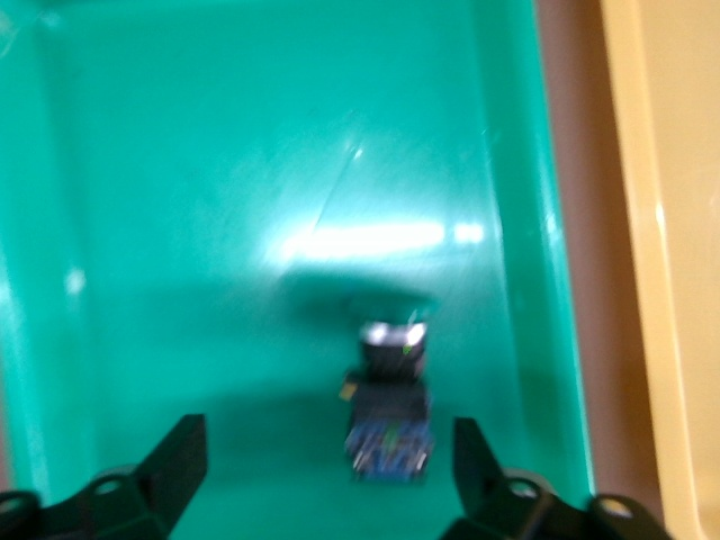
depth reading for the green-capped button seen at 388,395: 18.8 centimeters
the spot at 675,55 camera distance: 21.2 centimeters
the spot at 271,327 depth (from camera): 21.3 centimeters
